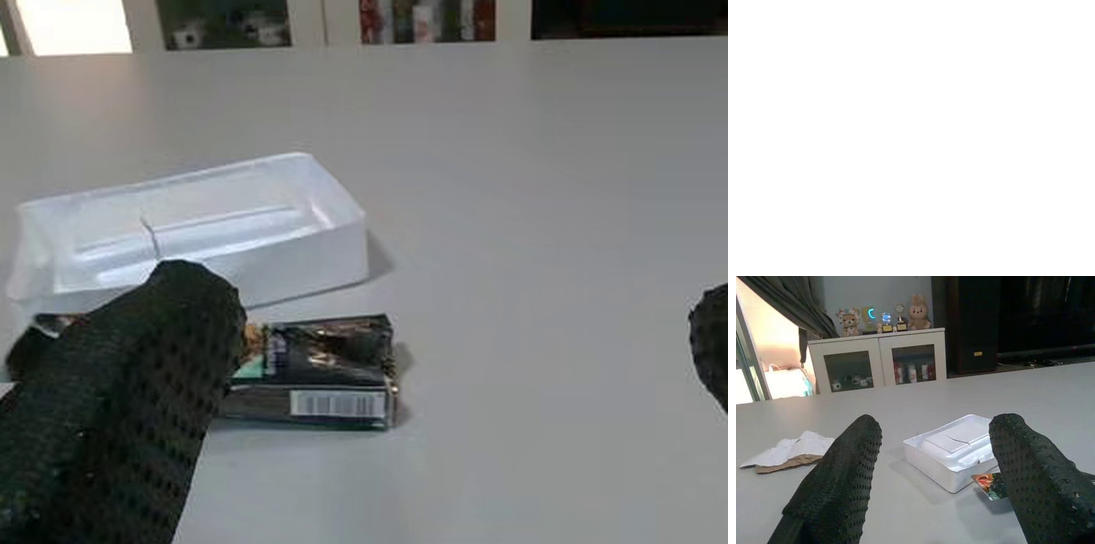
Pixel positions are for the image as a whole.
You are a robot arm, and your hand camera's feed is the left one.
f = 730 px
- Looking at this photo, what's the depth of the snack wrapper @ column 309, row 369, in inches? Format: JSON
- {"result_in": 9.6}
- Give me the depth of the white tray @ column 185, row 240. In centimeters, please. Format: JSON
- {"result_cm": 32.2}
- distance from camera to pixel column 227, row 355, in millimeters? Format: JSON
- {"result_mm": 101}
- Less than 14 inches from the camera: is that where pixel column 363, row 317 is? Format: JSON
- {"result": true}
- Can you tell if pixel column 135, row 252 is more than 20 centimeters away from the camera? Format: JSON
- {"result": true}
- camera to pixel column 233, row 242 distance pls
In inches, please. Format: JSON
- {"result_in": 12.7}
